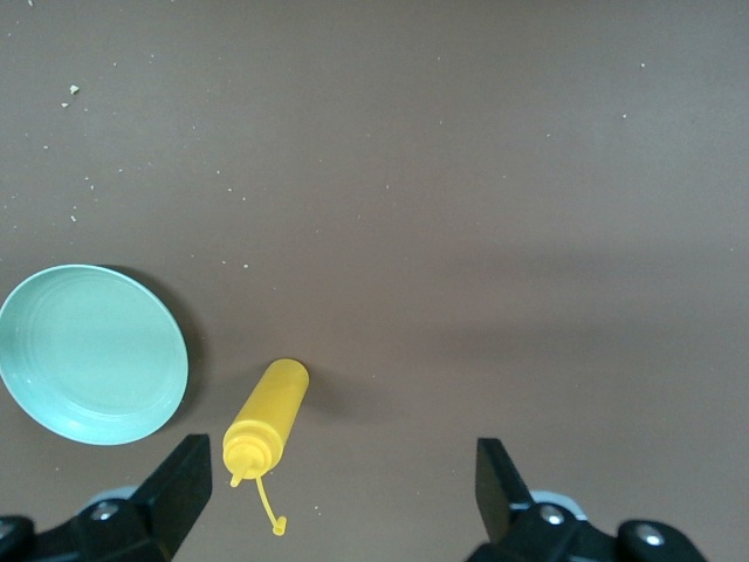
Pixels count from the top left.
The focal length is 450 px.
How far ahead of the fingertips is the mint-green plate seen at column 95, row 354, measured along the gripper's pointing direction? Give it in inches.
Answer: 12.5 inches
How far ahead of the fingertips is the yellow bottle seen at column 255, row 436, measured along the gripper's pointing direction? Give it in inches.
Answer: 7.1 inches
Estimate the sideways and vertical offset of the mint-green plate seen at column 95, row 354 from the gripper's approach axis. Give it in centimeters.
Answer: Left 28.9 centimeters and down 5.3 centimeters
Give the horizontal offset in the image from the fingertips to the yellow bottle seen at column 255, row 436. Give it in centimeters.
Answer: Left 8.3 centimeters
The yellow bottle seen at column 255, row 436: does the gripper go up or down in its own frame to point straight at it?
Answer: Down
